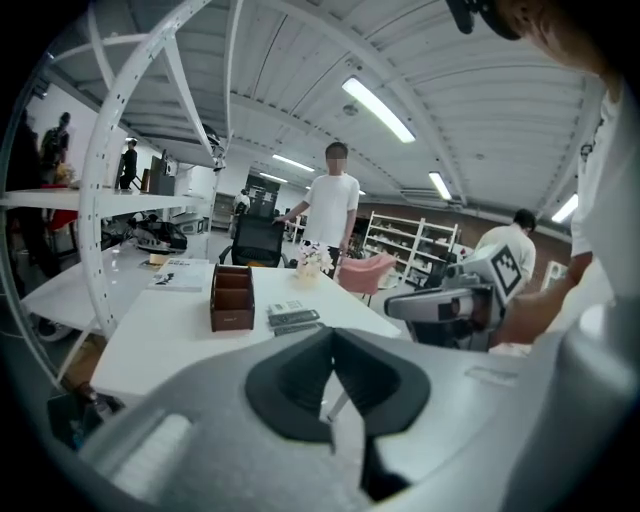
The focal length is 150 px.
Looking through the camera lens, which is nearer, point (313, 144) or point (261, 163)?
point (313, 144)

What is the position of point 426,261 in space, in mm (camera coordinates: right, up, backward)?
(2793, -230, -3782)

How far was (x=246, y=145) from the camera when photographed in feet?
11.33

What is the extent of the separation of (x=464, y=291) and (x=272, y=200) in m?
5.88

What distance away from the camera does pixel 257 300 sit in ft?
1.54

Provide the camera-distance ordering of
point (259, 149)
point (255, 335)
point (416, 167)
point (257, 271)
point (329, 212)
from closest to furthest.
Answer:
point (255, 335), point (257, 271), point (329, 212), point (416, 167), point (259, 149)

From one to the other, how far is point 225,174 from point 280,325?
579.6 centimetres

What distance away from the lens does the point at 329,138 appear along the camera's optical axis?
2685 millimetres

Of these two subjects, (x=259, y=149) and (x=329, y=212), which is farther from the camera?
(x=259, y=149)

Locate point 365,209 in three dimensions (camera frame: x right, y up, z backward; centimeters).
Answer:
(154.3, 175.0, -578.1)

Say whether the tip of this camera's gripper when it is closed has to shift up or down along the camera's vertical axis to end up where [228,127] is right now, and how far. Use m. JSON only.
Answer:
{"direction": "up", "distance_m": 1.395}

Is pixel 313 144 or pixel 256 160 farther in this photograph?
pixel 256 160

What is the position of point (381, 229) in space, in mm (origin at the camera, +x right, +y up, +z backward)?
(1880, 821, -4979)

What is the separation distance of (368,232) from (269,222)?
4267 millimetres

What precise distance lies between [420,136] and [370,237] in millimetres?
3593

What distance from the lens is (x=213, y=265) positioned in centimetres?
59.3

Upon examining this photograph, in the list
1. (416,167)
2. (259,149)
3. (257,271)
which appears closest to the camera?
(257,271)

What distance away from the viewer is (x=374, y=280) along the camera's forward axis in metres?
1.89

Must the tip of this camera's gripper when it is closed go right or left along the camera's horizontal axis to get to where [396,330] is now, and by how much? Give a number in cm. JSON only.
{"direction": "right", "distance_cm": 24.3}

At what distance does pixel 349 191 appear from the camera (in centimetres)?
127.3

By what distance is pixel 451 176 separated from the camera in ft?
7.48

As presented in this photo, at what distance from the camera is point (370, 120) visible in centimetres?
193.3

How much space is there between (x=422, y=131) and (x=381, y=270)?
6.851 feet

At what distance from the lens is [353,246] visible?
5.42 meters

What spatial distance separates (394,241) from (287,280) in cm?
465.4

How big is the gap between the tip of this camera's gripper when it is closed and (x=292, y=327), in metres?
0.32

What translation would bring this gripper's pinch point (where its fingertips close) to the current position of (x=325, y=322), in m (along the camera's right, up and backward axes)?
(-0.012, -0.168, -0.346)
